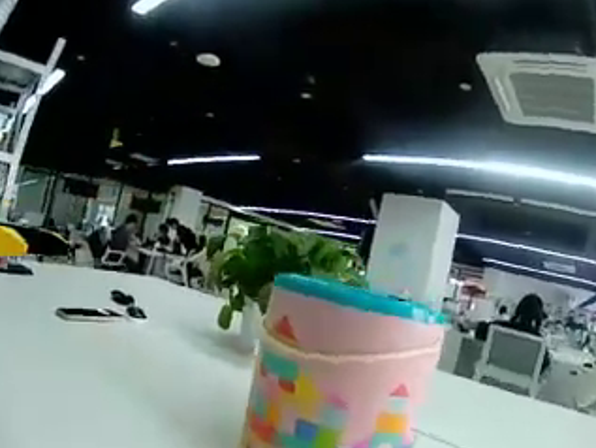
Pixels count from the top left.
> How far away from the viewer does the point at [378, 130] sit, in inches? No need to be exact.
161 inches
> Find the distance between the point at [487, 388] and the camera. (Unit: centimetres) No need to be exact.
99 centimetres
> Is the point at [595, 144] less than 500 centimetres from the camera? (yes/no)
yes
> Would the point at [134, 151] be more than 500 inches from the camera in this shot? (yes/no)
no
